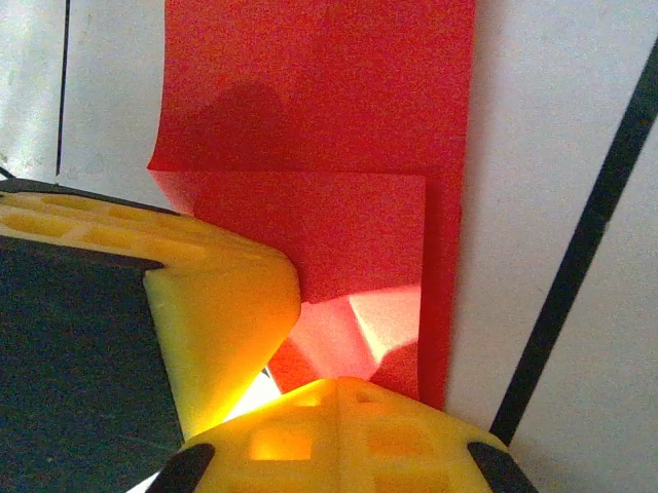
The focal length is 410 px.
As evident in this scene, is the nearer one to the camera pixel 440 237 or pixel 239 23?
pixel 440 237

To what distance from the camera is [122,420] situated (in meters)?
0.07

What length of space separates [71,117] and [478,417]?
186 mm

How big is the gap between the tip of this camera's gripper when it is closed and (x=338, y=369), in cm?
0.7

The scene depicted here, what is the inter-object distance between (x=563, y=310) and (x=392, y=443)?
0.04 m

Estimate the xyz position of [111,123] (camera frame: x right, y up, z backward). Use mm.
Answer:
(-81, 47, -149)

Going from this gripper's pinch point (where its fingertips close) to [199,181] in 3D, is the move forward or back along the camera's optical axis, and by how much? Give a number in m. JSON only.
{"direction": "forward", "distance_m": 0.024}

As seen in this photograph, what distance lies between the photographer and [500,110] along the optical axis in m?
0.07

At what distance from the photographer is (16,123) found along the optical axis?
0.21 m

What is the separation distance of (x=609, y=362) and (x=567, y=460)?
19mm

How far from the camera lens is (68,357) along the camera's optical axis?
0.06 meters

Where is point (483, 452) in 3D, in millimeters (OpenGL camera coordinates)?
(23, -30, -59)

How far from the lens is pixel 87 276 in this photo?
6.1 cm

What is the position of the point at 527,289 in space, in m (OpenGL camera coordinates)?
(0.034, -0.007, -0.070)

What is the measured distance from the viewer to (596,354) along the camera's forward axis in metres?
0.06

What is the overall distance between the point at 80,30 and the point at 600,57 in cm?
17.9

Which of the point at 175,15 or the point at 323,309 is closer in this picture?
the point at 323,309

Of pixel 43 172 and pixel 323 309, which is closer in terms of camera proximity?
pixel 323 309

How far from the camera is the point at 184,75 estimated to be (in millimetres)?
120

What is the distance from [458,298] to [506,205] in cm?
1.9

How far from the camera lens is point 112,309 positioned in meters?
0.06

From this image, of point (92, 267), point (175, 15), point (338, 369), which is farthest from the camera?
point (175, 15)

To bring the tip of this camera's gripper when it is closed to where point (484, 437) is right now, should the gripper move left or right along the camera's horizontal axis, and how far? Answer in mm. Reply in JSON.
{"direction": "right", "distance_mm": 23}

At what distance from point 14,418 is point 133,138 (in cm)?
10.5

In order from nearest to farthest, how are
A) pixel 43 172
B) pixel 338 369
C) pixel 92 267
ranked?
pixel 92 267
pixel 338 369
pixel 43 172

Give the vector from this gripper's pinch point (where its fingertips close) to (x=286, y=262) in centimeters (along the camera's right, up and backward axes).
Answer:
(-1.2, 3.2, -0.1)

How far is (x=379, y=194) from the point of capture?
0.274 feet
